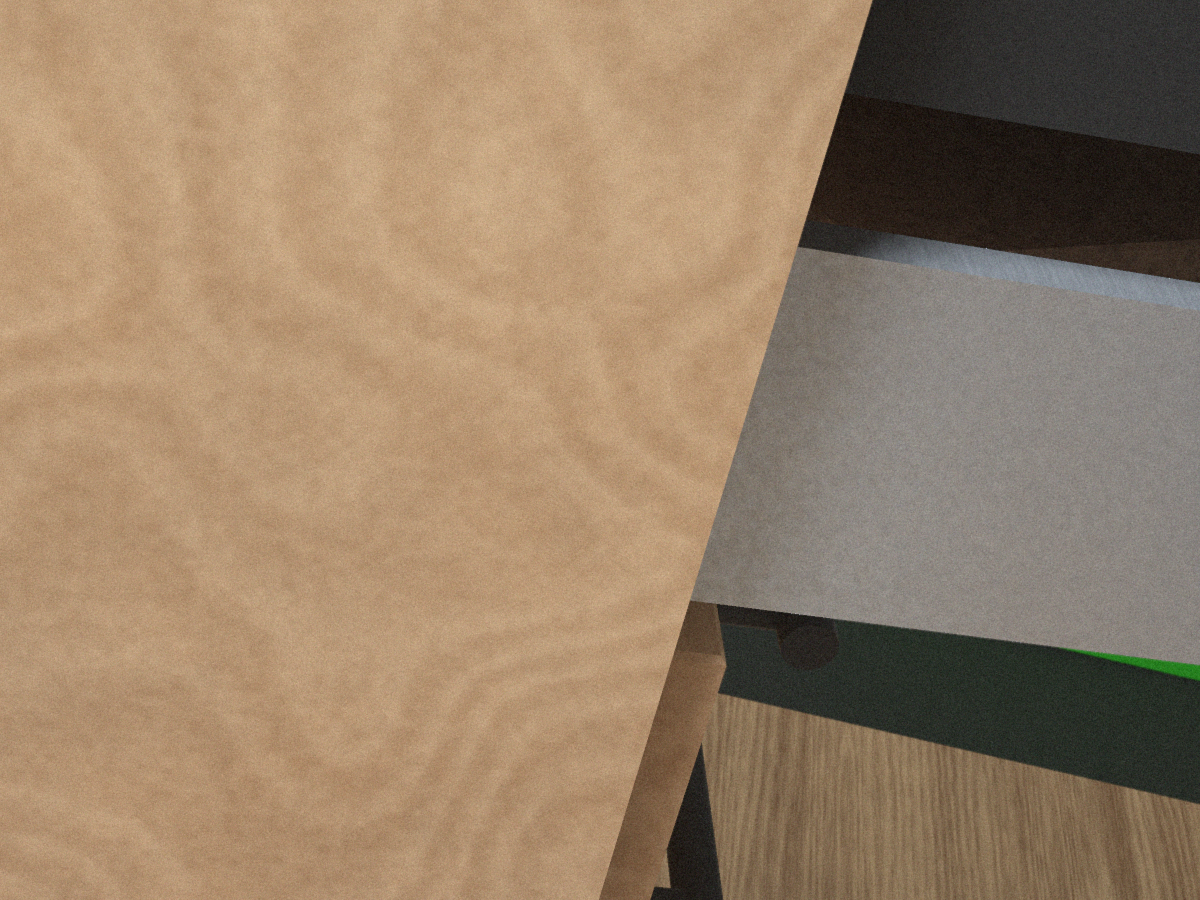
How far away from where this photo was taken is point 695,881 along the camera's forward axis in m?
0.417

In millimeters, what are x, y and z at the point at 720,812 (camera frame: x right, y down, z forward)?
(38, 115, 628)

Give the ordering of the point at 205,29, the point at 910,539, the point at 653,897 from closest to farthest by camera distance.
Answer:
1. the point at 205,29
2. the point at 910,539
3. the point at 653,897

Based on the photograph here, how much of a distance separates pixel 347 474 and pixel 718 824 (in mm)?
388

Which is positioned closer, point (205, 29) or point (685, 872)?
point (205, 29)

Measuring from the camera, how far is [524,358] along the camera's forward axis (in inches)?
9.89

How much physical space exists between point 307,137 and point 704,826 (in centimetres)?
23.9

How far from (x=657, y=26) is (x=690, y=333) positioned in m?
0.042

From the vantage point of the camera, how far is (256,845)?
0.985 feet

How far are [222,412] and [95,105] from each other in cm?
4.5

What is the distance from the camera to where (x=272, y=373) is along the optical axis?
0.251 metres

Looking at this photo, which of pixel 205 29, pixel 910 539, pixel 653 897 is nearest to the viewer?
pixel 205 29

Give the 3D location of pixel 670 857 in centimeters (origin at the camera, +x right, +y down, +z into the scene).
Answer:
(1.5, 8.8, 42.7)

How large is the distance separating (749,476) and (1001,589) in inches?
1.77

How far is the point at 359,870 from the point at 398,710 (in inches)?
1.35

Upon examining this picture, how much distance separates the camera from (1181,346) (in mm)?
271

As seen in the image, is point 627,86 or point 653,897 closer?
point 627,86

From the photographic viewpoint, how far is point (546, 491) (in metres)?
0.264

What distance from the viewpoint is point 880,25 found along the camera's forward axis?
24.1 cm

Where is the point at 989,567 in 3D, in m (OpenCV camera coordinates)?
(0.058, 0.017, 0.292)

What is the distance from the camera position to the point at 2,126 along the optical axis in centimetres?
22.9

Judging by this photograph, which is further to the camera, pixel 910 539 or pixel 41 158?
pixel 910 539

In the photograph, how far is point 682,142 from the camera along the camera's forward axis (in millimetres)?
235
